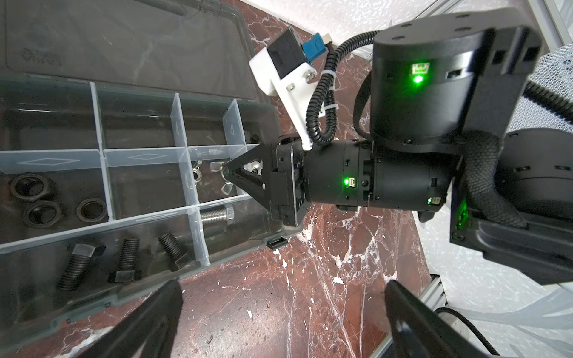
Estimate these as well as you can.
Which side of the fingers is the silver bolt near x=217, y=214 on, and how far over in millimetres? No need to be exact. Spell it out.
Eighty-eight millimetres to the left

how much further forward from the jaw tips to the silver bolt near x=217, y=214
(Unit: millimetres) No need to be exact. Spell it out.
One hundred fifty-nine millimetres

